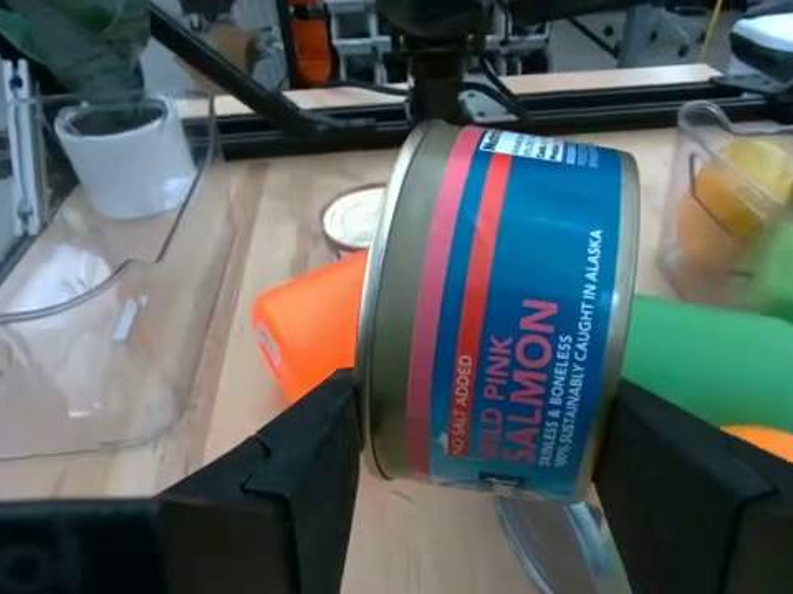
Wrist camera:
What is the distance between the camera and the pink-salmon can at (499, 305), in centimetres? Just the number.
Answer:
8.5
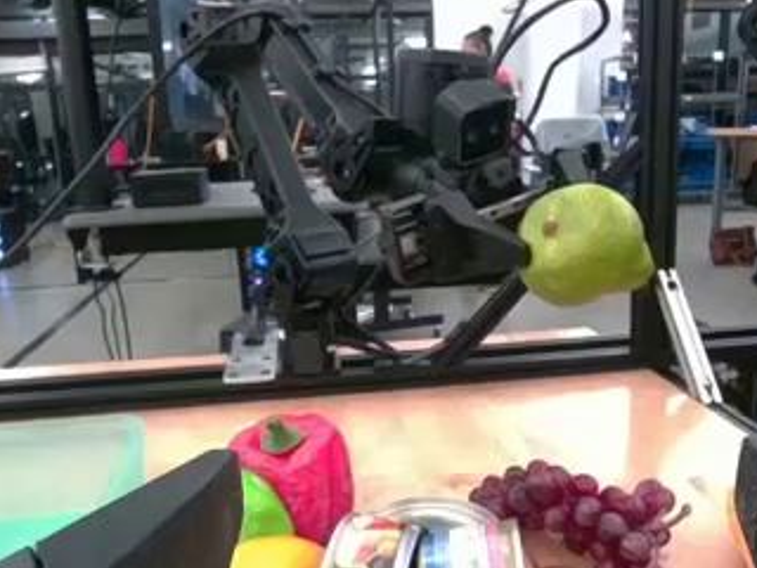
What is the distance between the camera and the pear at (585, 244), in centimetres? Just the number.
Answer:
45.2
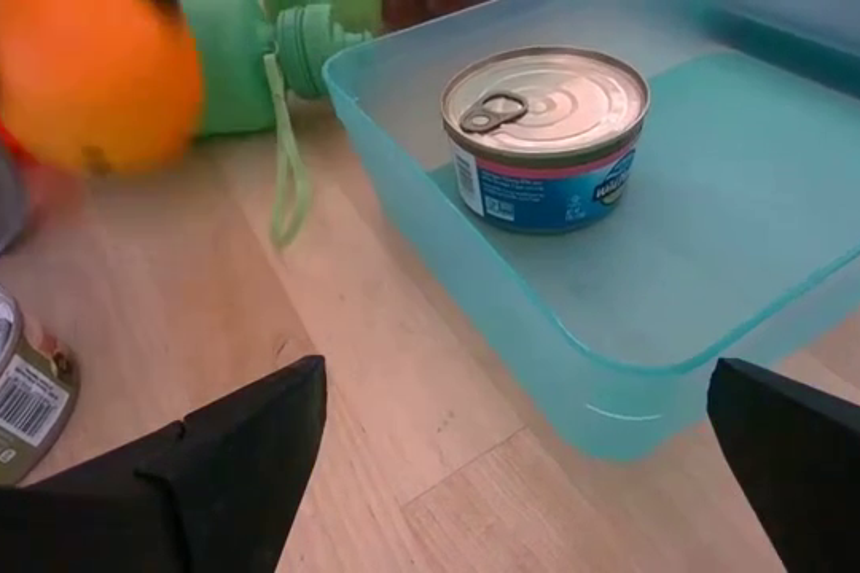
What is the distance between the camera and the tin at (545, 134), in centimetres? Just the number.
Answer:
20.0
